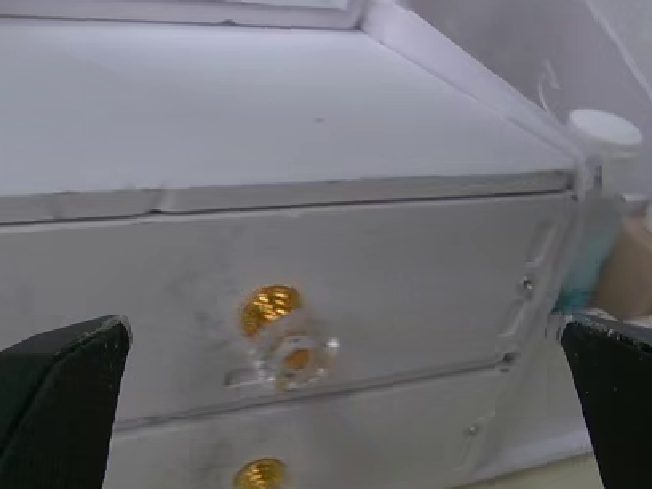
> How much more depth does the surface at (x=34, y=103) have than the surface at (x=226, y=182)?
I'd say 2.3 cm.
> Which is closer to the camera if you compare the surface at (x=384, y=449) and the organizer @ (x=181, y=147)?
The organizer @ (x=181, y=147) sits closer.
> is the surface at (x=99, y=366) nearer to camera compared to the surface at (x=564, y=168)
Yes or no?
Yes.
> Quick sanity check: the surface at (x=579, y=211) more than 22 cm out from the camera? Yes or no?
No.
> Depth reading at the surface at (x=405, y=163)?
I'd say 13.8 cm.
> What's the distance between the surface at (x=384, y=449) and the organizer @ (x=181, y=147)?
Roughly 10.3 cm in a straight line.
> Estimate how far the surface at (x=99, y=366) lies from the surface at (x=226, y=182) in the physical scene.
About 4.7 cm.
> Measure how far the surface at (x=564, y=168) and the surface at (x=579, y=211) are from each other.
It's about 1.4 cm.
